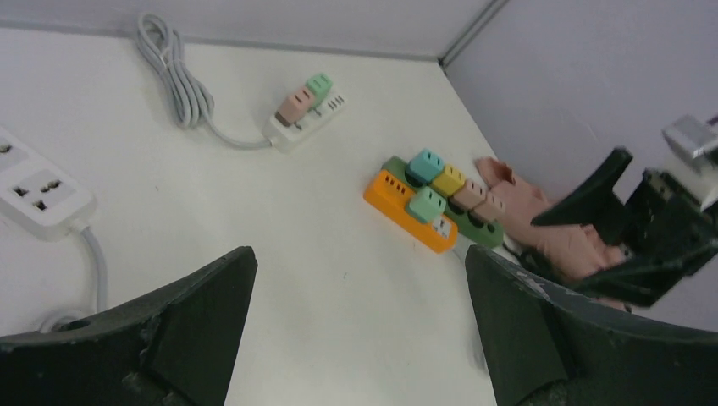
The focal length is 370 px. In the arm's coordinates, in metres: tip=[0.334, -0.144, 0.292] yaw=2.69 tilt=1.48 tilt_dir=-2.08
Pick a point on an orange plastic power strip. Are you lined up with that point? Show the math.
Orange plastic power strip: pixel (387, 194)
Where the gripper would land if it went straight down: (226, 363)
Offset right in the picture ≈ 0.180 m
Offset up in the picture ≈ 0.244 m
Picture right, in the arm's axes = (cos(yaw), sin(yaw)) = (cos(2.69), sin(2.69)) = (-0.900, 0.436)
Picture up, in the arm's axes = (-sin(yaw), cos(yaw)) = (-0.436, -0.900)
Move = offset right · picture right + offset up · picture up = 0.180 · (-0.900, 0.436) + 0.244 · (-0.436, -0.900) = (-0.268, -0.141) m
Target = tip + move = (0.334, -0.144) + (-0.268, -0.141) = (0.066, -0.285) m
Distance to move = √((-0.268)² + (-0.141)²) = 0.303 m
Lined up (within 0.02 m)? 0.303 ≥ 0.02, so no
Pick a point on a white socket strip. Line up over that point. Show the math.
White socket strip: pixel (46, 200)
Where the gripper would land if it went straight down: (226, 363)
Offset right in the picture ≈ -0.182 m
Offset up in the picture ≈ 0.113 m
Picture right, in the arm's axes = (cos(yaw), sin(yaw)) = (cos(2.69), sin(2.69)) = (-0.900, 0.436)
Picture up, in the arm's axes = (-sin(yaw), cos(yaw)) = (-0.436, -0.900)
Move = offset right · picture right + offset up · picture up = -0.182 · (-0.900, 0.436) + 0.113 · (-0.436, -0.900) = (0.115, -0.181) m
Target = tip + move = (0.334, -0.144) + (0.115, -0.181) = (0.449, -0.325) m
Distance to move = √(0.115² + (-0.181)²) = 0.214 m
Lined up already (within 0.02 m)? 0.214 ≥ 0.02, so no
